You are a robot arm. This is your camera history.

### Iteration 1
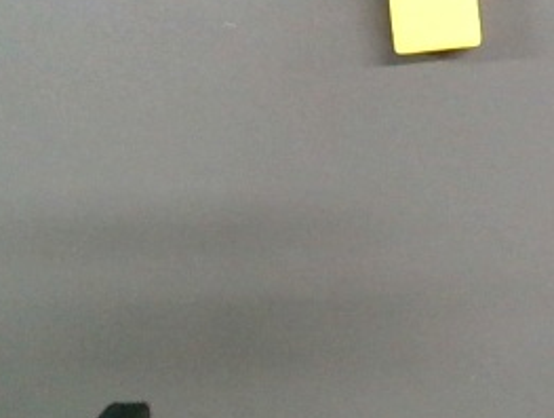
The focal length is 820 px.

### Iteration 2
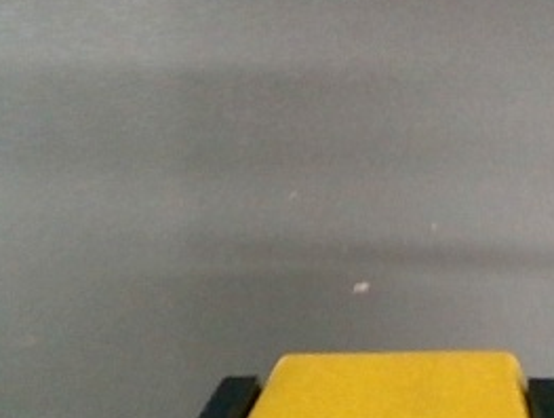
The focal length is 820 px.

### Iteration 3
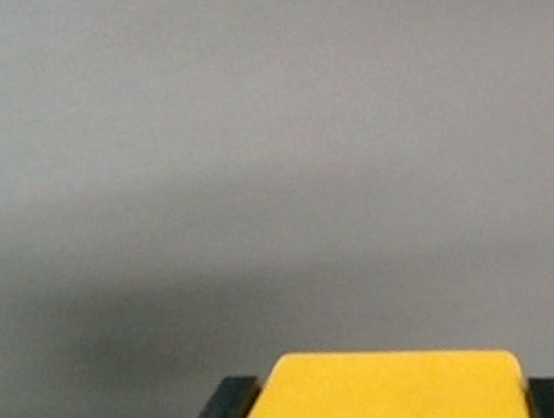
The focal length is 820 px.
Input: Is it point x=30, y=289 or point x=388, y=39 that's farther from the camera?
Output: point x=30, y=289
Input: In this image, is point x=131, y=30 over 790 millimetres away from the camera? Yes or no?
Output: no
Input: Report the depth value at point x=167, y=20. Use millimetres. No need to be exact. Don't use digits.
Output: five hundred five millimetres
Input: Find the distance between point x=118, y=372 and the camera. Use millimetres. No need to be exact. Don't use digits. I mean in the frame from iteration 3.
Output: five hundred eighty-one millimetres
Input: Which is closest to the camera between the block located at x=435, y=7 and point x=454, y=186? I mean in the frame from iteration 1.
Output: the block located at x=435, y=7
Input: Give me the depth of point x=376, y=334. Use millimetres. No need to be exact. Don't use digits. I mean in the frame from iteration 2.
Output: two hundred seventy-nine millimetres
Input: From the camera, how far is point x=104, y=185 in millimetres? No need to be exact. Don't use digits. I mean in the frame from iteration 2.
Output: two hundred eighty-one millimetres
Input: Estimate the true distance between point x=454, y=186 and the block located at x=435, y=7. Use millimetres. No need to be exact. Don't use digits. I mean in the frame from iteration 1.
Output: one hundred twenty-nine millimetres
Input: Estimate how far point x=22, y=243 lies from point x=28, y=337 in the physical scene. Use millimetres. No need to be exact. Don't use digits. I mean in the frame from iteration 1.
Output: sixty-six millimetres
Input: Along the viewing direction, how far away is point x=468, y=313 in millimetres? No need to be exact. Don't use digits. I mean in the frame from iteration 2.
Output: two hundred seventy-two millimetres
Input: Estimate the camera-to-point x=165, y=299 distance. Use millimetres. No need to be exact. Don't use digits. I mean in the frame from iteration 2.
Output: two hundred eighty-eight millimetres
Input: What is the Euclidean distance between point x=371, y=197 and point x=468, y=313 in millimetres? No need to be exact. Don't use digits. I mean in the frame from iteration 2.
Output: fifty-one millimetres
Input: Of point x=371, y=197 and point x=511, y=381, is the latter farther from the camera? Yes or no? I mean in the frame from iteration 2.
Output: no
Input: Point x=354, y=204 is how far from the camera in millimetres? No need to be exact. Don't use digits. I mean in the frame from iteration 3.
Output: five hundred one millimetres
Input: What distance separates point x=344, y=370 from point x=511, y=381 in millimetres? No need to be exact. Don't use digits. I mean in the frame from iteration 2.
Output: thirty-one millimetres
